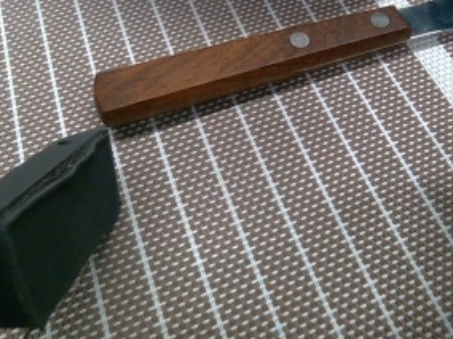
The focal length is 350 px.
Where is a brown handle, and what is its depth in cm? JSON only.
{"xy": [153, 88], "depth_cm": 9.2}
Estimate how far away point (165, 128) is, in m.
0.104
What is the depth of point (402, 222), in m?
0.094
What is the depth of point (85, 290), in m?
0.086
